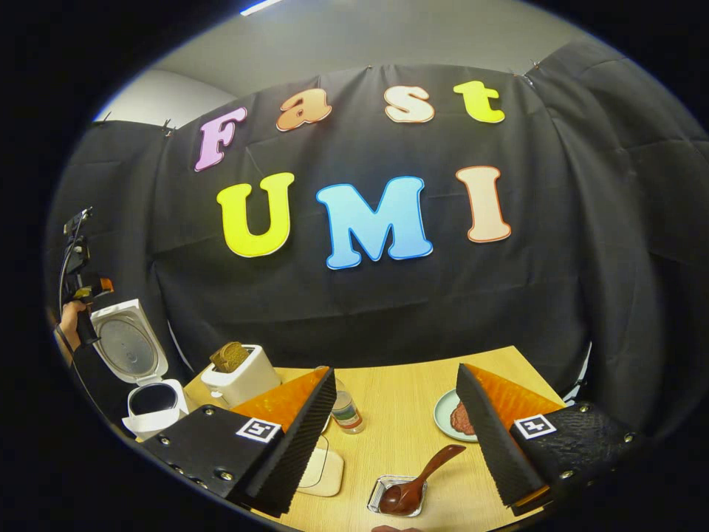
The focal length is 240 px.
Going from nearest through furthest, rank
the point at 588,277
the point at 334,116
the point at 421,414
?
the point at 421,414 < the point at 588,277 < the point at 334,116

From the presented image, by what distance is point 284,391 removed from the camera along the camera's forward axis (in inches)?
4.20

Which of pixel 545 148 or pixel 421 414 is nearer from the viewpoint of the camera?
pixel 421 414

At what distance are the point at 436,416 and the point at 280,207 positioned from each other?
0.84 metres

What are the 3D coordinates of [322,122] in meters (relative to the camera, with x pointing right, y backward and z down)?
(-0.152, -0.772, -0.630)

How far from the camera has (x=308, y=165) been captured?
0.79 metres

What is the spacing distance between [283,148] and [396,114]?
1.496ft

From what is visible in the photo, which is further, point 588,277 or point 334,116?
point 334,116

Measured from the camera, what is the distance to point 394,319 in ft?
2.54

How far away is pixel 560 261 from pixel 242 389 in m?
1.12

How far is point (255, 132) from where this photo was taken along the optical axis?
79.9 centimetres

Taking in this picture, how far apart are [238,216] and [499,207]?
0.95 m

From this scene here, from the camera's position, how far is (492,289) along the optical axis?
709 millimetres

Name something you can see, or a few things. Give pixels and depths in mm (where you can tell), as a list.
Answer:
- small jar (346,413): 389 mm
- small clear tray (379,491)
- pale flat dish (323,468)
- toaster (239,373): 494 mm
- cooker (141,373)
- plate (442,416): 392 mm

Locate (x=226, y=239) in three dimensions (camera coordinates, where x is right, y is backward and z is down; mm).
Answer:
(-500, -825, -114)

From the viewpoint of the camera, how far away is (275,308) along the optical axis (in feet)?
2.75

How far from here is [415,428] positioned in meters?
0.39

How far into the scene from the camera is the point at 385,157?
0.75 m
